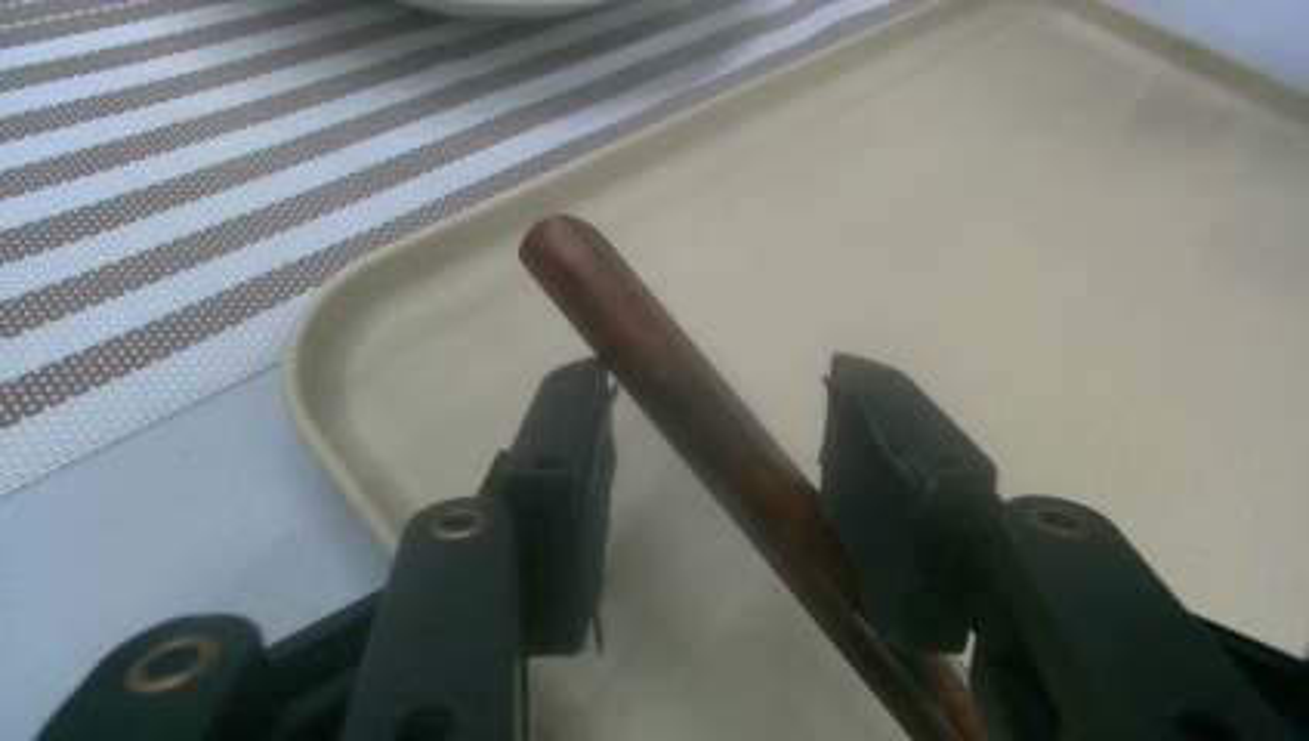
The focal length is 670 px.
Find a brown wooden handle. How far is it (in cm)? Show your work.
Pixel: (742, 467)
Edge pixels: (726, 507), (785, 458)
Size in the image = √((785 - 726)² + (507 - 458)²) = 77 px
True size ≈ 1.1 cm
Distance = focal length · true size / size in the image = 670 · 1.1 / 77 = 9.6 cm
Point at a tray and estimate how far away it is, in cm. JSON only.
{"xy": [989, 205], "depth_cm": 21.9}
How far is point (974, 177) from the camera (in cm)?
22.7
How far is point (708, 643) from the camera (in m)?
0.123
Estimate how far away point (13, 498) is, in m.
0.123
